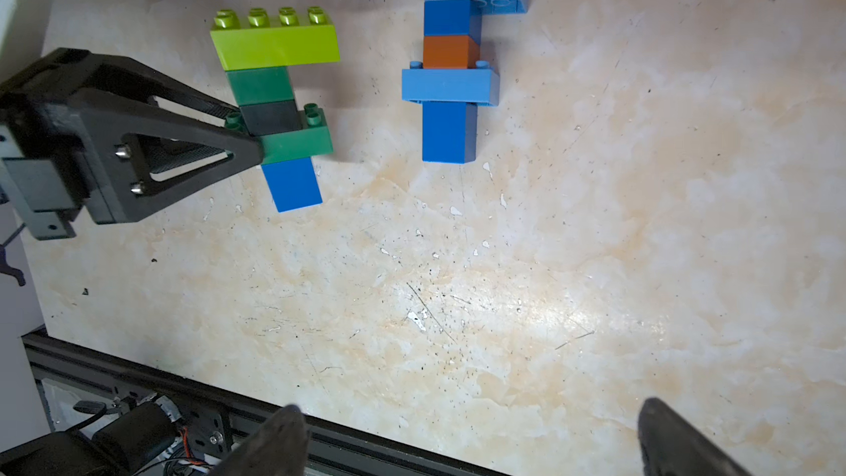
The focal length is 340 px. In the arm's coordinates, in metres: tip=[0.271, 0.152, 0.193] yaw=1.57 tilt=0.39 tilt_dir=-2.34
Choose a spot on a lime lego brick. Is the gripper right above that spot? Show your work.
Lime lego brick: pixel (266, 42)
Spot straight below the gripper: (538, 252)
Error right in the picture ~ -0.153 m
Error up in the picture ~ 0.129 m
Picture right, in the arm's axes = (cos(yaw), sin(yaw)) = (cos(1.57), sin(1.57)) = (0.001, 1.000)
Picture up, in the arm's axes = (-sin(yaw), cos(yaw)) = (-1.000, 0.001)
Move = error right * picture right + error up * picture up = -0.153 * (0.001, 1.000) + 0.129 * (-1.000, 0.001) = (-0.129, -0.153) m
New position = tip + move = (0.271, 0.152) + (-0.129, -0.153) = (0.142, -0.001) m
Distance to move = sqrt((-0.129)**2 + (-0.153)**2) = 0.200 m
Lined up (within 0.02 m)? 0.200 >= 0.02, so no
